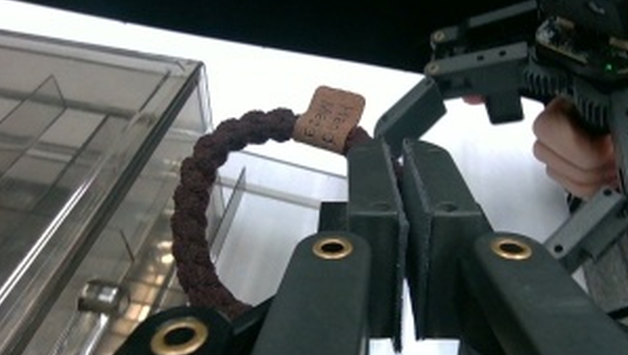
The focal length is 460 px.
In this picture, how far from the camera is the point at x=364, y=219?
about 80 millimetres

Would you say the point at x=198, y=204 or the point at x=339, y=263 is farther from the camera?
the point at x=198, y=204

Is it the case that the point at x=362, y=225 is closer to the camera than the point at x=57, y=341? Yes or no?
yes

From this vantage point, how far off is the point at x=503, y=145?
about 345 millimetres

What is the distance between the point at x=339, y=263 and the point at x=198, y=204, measured point to point?
about 70 millimetres

i need the depth for the point at x=356, y=322
about 57 millimetres

Tell me how far it is between the point at x=503, y=145 and the point at x=356, y=322.
about 324 millimetres

What's the straight distance from the point at x=362, y=225 over to the point at x=57, y=341?
about 98 millimetres

